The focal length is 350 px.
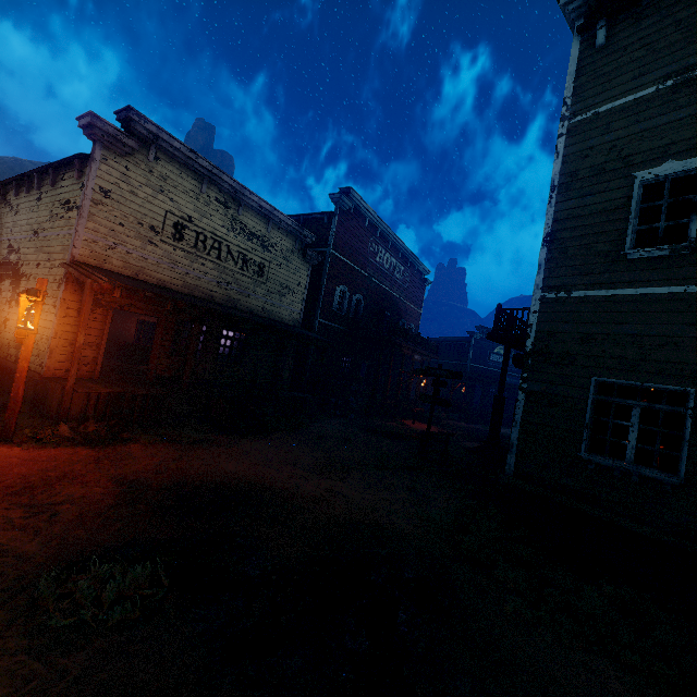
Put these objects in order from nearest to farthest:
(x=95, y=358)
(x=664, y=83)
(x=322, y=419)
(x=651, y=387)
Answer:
1. (x=651, y=387)
2. (x=664, y=83)
3. (x=95, y=358)
4. (x=322, y=419)

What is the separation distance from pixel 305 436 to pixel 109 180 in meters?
9.94

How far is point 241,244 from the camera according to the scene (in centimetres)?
1429

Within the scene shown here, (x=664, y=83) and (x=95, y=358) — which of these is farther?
(x=95, y=358)

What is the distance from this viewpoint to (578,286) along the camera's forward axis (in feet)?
23.4

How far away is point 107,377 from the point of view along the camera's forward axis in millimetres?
11141

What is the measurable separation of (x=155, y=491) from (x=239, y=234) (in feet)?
35.4

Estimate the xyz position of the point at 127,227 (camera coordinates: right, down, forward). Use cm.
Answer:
(-672, -370, 1062)

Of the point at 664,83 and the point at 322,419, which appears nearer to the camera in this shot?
the point at 664,83

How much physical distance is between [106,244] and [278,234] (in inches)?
287

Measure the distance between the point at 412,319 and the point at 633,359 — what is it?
2539 cm

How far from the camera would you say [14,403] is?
7039mm

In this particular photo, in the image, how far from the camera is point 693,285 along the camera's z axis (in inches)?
228

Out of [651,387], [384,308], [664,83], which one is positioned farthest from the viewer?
[384,308]

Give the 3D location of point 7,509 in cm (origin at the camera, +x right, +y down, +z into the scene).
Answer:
(-465, 219, 474)

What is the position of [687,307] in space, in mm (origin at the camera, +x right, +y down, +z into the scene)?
(5658, -681, 5812)

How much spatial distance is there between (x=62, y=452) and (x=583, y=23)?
14.4 meters

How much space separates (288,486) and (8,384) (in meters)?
10.1

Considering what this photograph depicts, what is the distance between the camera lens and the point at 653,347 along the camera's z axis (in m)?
6.05

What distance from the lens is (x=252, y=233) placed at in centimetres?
1470

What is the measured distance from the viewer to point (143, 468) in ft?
22.7

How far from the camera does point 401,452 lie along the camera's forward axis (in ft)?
41.6

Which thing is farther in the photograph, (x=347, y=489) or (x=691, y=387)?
(x=347, y=489)
